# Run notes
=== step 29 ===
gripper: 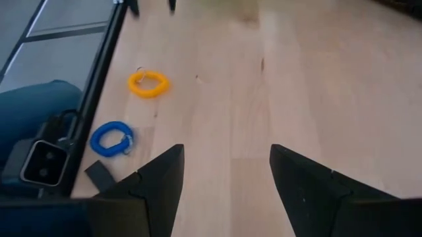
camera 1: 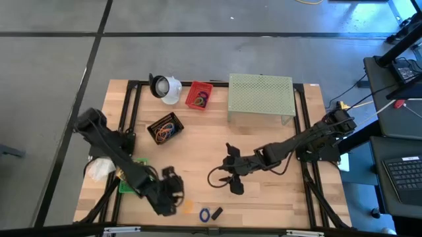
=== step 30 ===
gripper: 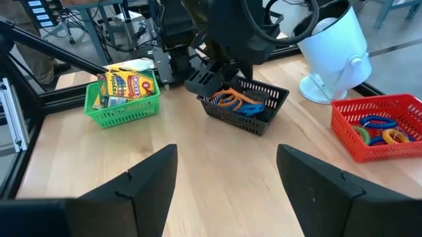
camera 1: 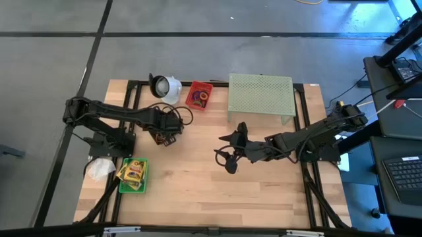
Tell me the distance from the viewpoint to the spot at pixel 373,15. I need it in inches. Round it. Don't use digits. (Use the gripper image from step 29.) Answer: Eleven inches
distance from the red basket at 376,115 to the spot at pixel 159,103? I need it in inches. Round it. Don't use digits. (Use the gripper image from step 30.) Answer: Eighteen inches
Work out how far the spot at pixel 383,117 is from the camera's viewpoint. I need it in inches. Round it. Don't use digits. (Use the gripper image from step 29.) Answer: Nine inches
